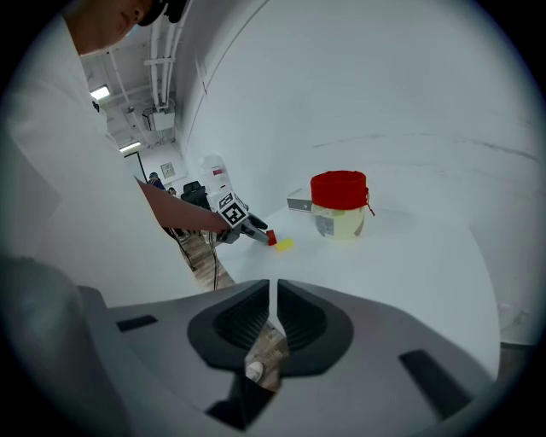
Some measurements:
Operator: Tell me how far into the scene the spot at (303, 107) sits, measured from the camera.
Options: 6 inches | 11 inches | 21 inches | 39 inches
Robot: 21 inches
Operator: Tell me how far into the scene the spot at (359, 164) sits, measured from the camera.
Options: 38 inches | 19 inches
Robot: 19 inches
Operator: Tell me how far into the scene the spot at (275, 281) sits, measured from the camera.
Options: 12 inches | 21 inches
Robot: 12 inches
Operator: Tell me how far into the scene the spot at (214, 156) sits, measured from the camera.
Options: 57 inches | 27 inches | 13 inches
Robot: 57 inches
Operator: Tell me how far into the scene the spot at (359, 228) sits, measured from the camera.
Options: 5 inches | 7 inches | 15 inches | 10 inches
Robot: 15 inches
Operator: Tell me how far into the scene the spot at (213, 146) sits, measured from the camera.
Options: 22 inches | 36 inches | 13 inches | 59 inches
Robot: 59 inches
